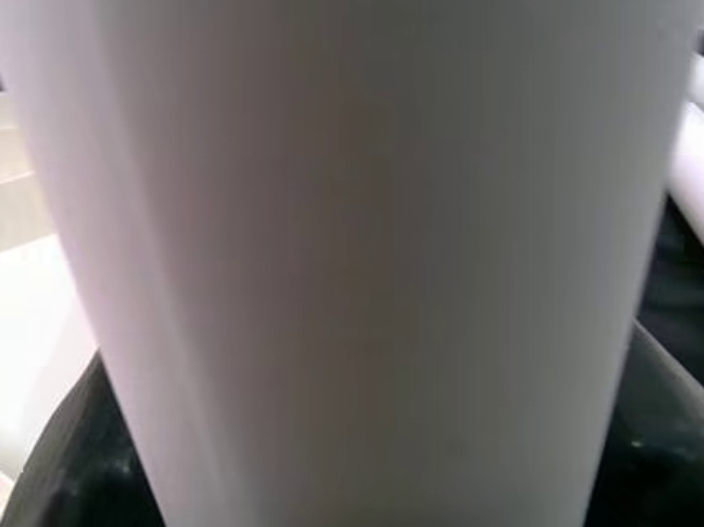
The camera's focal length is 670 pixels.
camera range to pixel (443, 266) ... 5.3cm
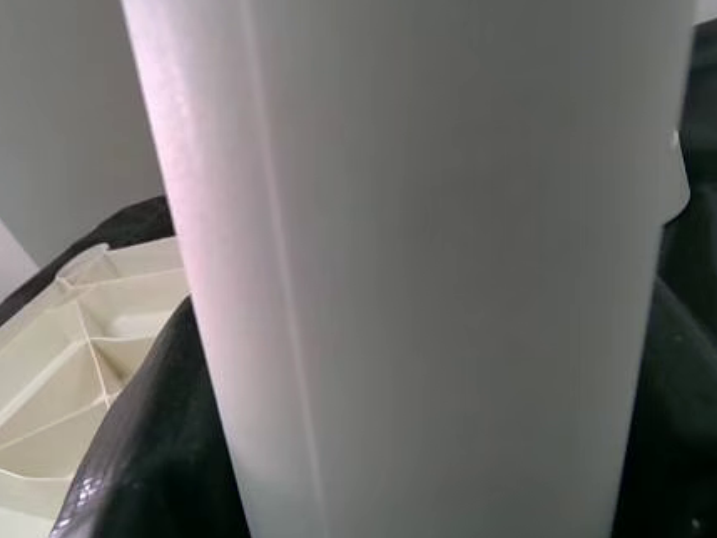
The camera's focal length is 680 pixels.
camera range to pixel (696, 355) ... 6.4cm
